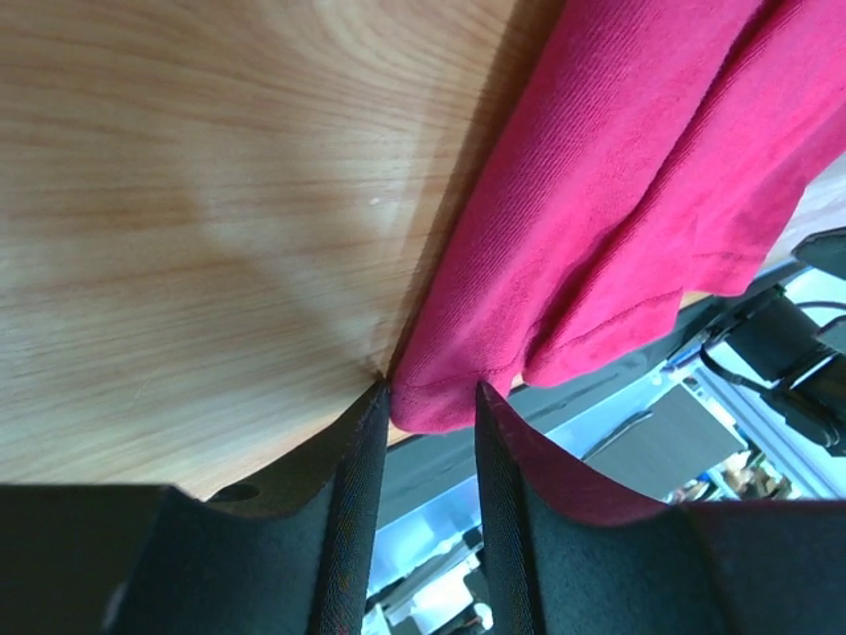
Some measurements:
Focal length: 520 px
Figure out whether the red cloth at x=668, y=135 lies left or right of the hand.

Right.

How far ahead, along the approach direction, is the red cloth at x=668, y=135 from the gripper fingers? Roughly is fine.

Approx. 2 centimetres.

